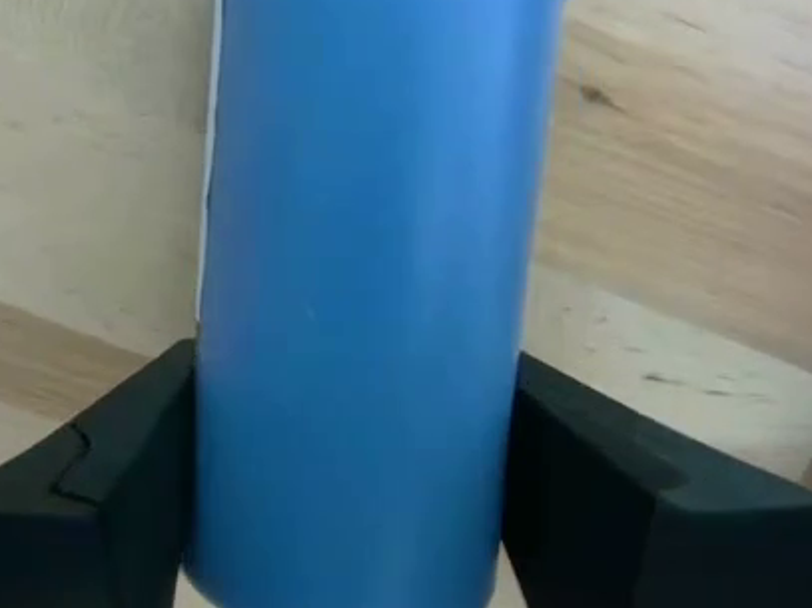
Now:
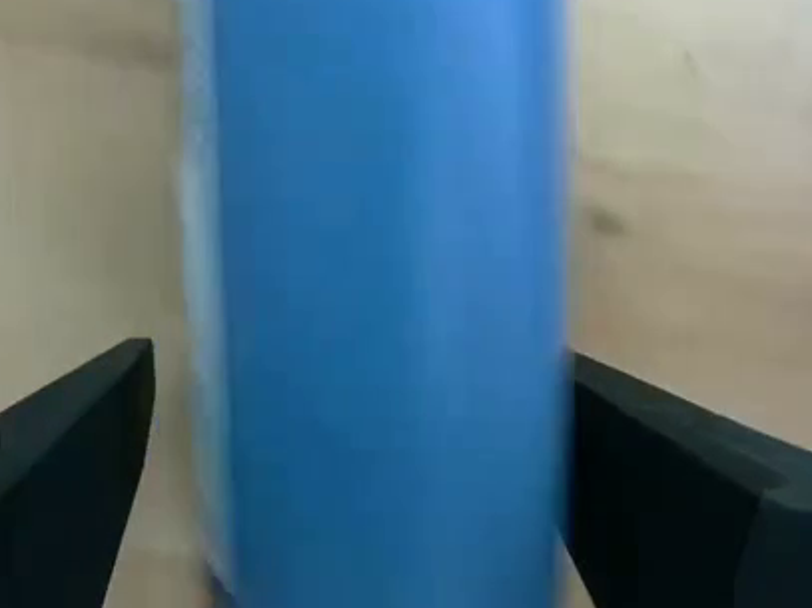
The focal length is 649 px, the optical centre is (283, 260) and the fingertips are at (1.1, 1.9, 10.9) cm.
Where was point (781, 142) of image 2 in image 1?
[770, 44]
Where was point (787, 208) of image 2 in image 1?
[765, 107]
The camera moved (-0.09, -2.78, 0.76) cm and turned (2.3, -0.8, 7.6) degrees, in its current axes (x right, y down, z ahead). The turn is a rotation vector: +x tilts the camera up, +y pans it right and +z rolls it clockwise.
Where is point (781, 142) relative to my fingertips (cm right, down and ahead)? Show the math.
Match in image 1: (770, 44)
Lens distortion: small
Without the rotation = (770, 44) rotated by (-2.3, 0.8, -7.6) degrees = (746, 8)
Disparity in y = 8 − 142 = -134 px
Pixels from centre = 8 − 260 = -252 px
Depth = (focal length × move down − pixels from centre × move ahead) ÷ disparity = (649 × (-2.78) − (-252) × 0.76) ÷ (-134) = (-1804.22 − (-191.52)) ÷ (-134) = -1612.7 ÷ (-134) = 12.0 cm
Right of the camera = (x − centre x) × depth ÷ focal length = (781 − 283) × 12.0 ÷ 649 = 9.2 cm
Down from the camera = (y − centre y) × depth ÷ focal length = (142 − 260) × 12.0 ÷ 649 = -2.2 cm
From the fingertips = (right, down, depth) − fingertips = (9.2, -2.2, 12.0) − (1.1, 1.9, 10.9) = (8.1, -4.1, 1.1) cm
Between the fingers? no
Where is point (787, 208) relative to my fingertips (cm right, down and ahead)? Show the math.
Match in image 1: (765, 107)
Lens distortion: small
Without the rotation = (765, 107) rotated by (-2.3, 0.8, -7.6) degrees = (751, 70)
Disparity in y = 70 − 208 = -138 px
Pixels from centre = 70 − 260 = -190 px
Depth = (focal length × move down − pixels from centre × move ahead) ÷ disparity = (649 × (-2.78) − (-190) × 0.76) ÷ (-138) = (-1804.22 − (-144.4)) ÷ (-138) = -1659.82 ÷ (-138) = 12.0 cm
Right of the camera ≈ 9.5 cm
Down from the camera ≈ -1.0 cm
From the fingertips = (right, down, depth) − fingertips = (9.5, -1.0, 12.0) − (1.1, 1.9, 10.9) = (8.4, -2.9, 1.1) cm
Between the fingers? no
